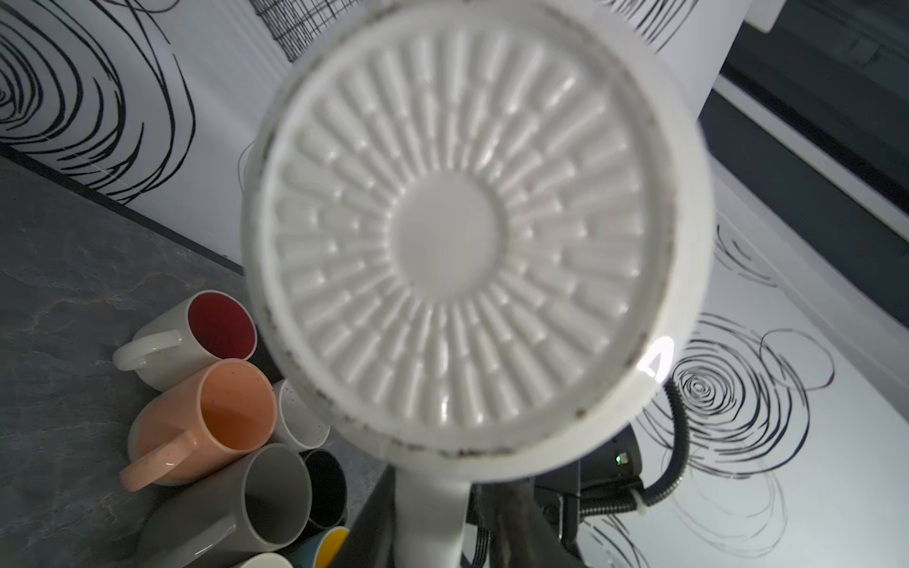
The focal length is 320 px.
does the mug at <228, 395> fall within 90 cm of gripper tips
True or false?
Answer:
true
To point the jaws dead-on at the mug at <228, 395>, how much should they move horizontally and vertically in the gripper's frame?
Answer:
left by 23.7 cm and down by 16.1 cm
